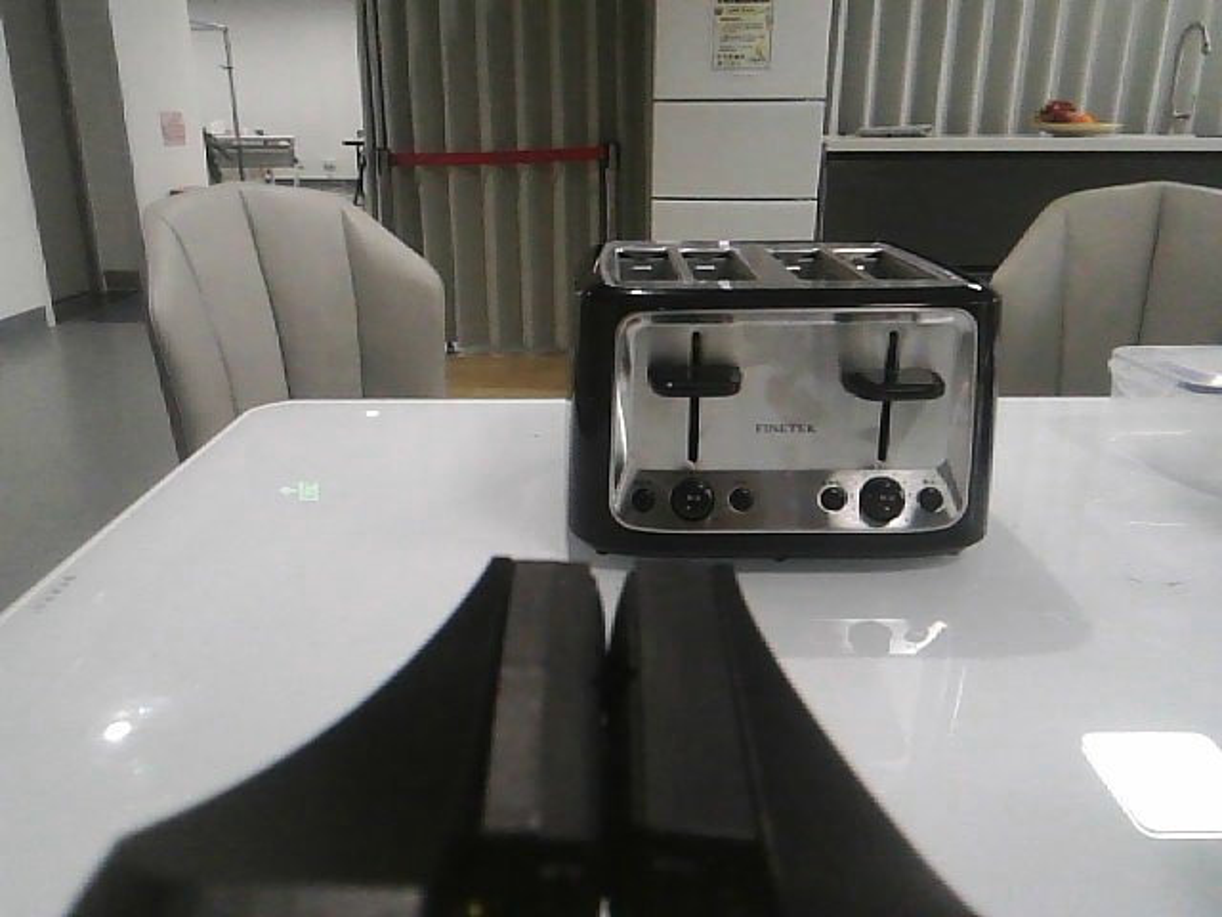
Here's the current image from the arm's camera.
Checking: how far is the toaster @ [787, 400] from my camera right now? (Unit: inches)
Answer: 22in
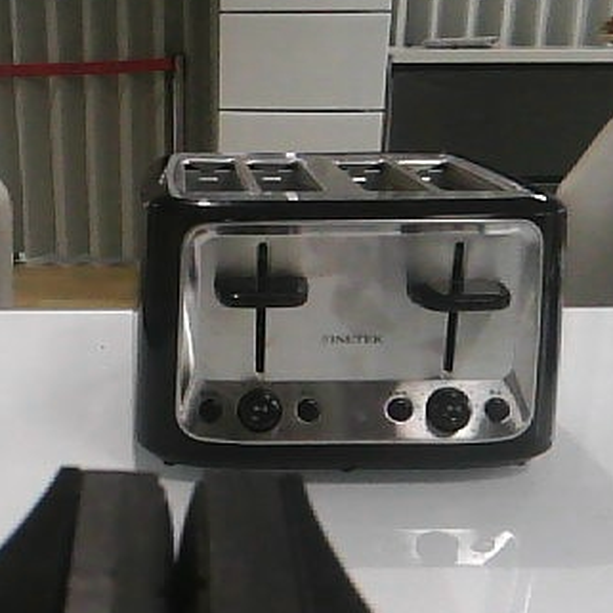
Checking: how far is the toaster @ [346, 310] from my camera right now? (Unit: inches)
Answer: 22in
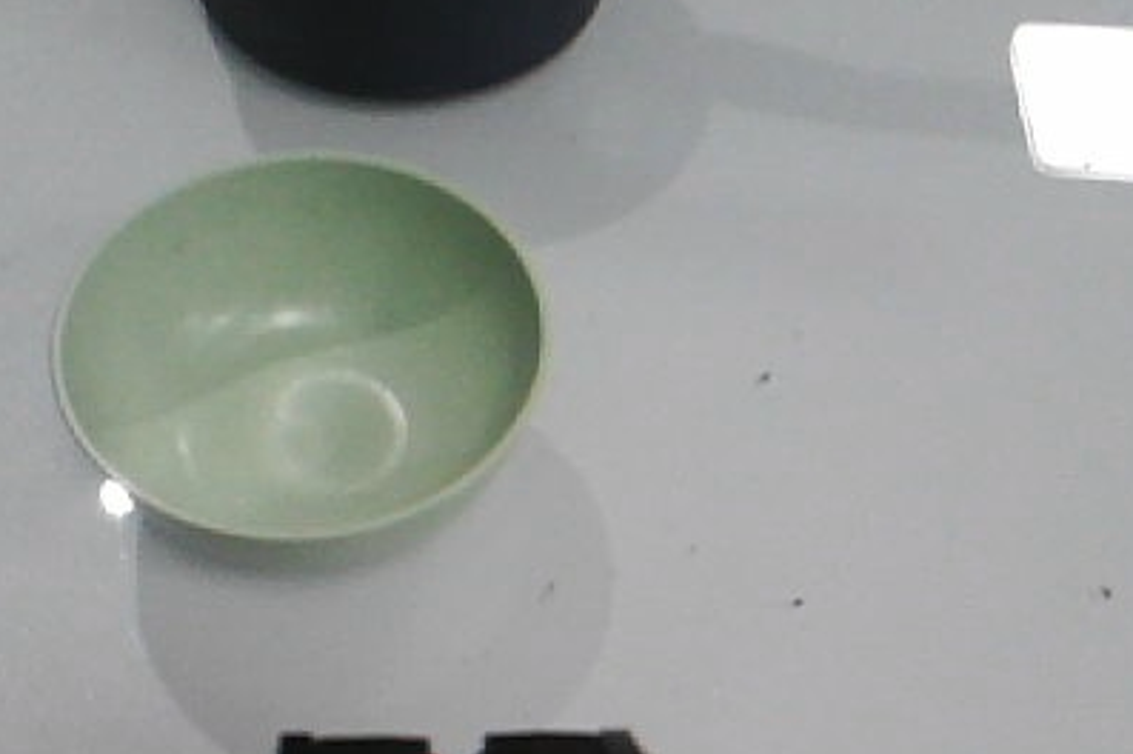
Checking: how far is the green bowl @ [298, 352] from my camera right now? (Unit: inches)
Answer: 18in
